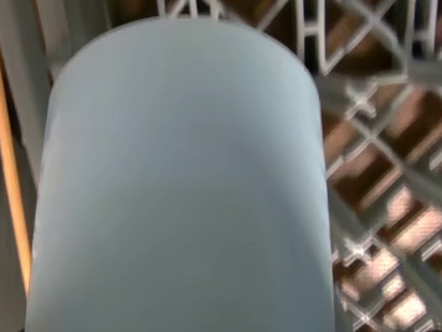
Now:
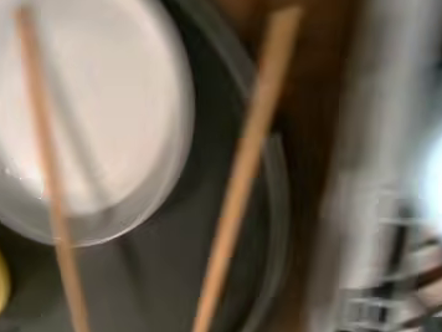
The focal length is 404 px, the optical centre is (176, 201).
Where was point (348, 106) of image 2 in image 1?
hidden
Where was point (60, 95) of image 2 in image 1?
out of view
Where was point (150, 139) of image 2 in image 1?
out of view
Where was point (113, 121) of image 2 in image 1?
out of view
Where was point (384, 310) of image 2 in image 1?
hidden
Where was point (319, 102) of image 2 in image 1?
hidden
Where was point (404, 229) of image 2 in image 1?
hidden
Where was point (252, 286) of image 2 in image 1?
hidden
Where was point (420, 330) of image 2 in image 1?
hidden
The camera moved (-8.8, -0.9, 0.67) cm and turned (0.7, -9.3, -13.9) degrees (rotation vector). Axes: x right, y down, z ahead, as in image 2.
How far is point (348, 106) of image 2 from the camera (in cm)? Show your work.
Same point in image 1: hidden, so can't triangulate
Depth by eye ≈ 22.5 cm
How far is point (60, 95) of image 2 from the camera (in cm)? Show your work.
Same point in image 1: out of view, so can't triangulate
Depth by eye ≈ 27.7 cm
